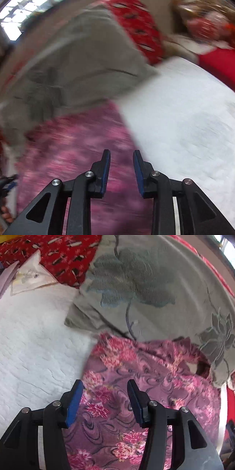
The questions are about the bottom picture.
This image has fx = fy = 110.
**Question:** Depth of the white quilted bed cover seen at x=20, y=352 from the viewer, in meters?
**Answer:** 0.125 meters

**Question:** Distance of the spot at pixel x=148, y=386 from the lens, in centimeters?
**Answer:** 16.2 centimeters

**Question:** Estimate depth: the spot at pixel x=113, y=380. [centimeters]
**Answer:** 14.9 centimeters

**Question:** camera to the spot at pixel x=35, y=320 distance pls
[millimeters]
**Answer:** 163 millimeters

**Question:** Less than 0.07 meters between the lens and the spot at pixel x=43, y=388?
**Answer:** no

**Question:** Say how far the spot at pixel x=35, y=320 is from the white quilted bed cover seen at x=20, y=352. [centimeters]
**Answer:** 7.3 centimeters

